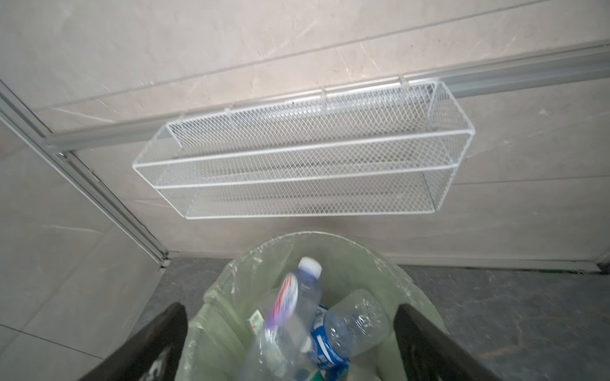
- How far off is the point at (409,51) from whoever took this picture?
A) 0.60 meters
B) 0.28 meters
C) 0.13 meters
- B
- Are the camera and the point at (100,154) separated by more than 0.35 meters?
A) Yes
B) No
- A
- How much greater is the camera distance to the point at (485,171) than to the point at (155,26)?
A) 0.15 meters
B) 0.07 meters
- B
